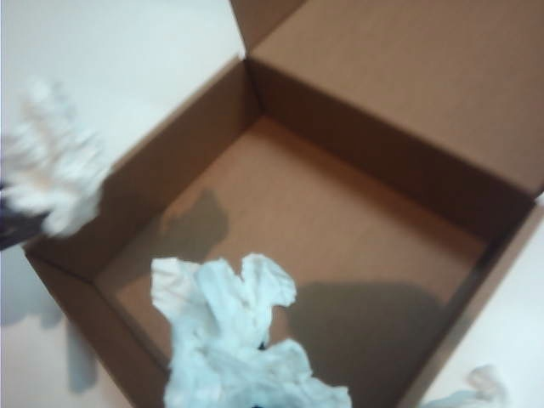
(1) i need the depth for point [395, 340]
A rough figure will do.
Solution: Estimated at 21 centimeters.
(2) depth from camera for point [239, 147]
A rough figure will do.
Solution: Roughly 30 centimeters.
(3) For this image, determine the depth of point [161, 220]. A rough figure will do.
Solution: Depth: 29 centimeters.
